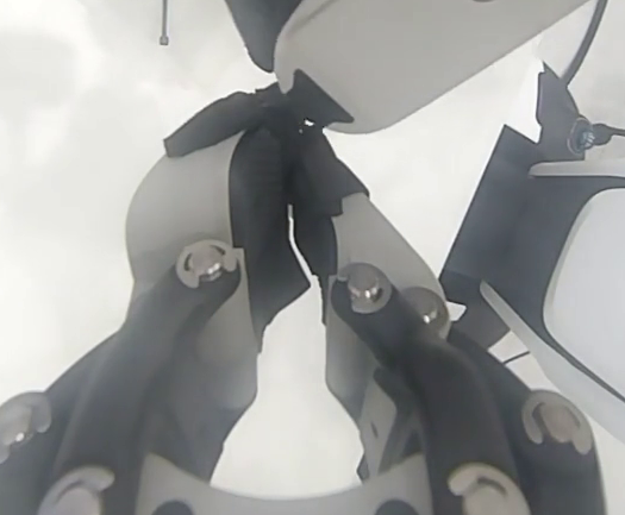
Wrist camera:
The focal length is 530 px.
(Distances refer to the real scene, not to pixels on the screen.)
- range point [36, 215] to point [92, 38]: 10 cm
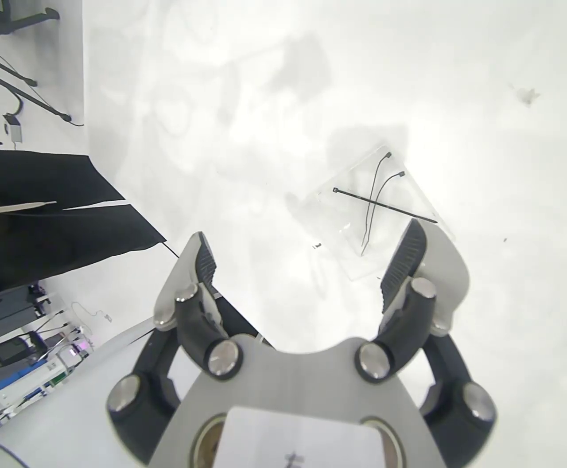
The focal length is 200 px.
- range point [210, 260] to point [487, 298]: 24 cm
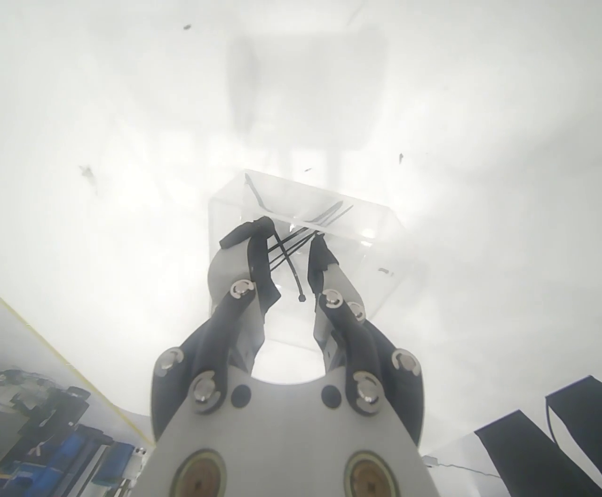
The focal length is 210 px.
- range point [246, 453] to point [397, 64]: 15 cm
